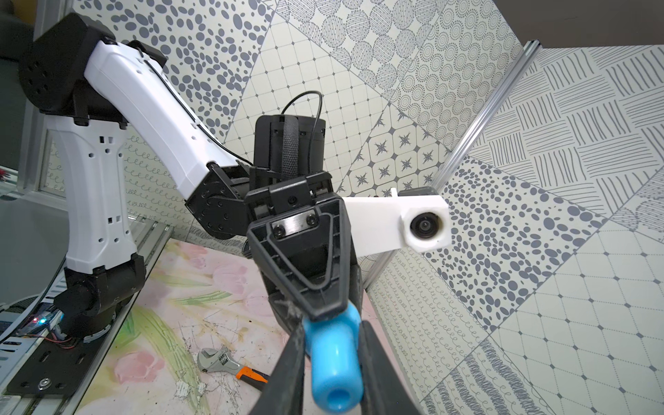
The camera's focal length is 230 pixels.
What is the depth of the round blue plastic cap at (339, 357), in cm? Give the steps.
Physical size ≈ 1.6 cm
Edges: (311, 361), (357, 355)
Apparent size = √((357 − 311)² + (361 − 355)²) = 46 px
Depth = focal length × physical size ÷ apparent size = 230 × 1.6 ÷ 46 = 8.0 cm
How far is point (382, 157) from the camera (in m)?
0.74
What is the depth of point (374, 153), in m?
0.73
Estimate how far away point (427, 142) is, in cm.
75.9
